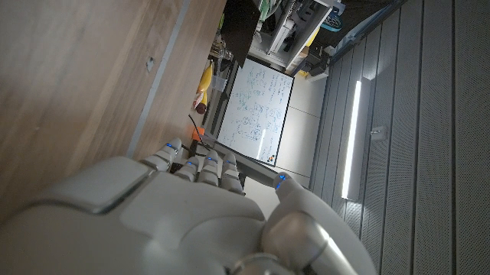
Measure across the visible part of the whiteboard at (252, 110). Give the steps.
Physical size: about 72.6 cm
Edges: (228, 103), (284, 119)
Size in the image = sqrt((284 - 228)^2 + (119 - 103)^2) = 58 px
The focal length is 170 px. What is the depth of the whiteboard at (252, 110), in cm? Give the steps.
Depth = focal length * physical size / size in the image = 170 * 72.6 / 58 = 212.8 cm
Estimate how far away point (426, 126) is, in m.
1.218
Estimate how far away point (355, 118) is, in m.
1.698
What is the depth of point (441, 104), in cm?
116.5
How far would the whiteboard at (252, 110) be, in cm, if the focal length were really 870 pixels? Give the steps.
Depth = focal length * physical size / size in the image = 870 * 72.6 / 58 = 1089.0 cm
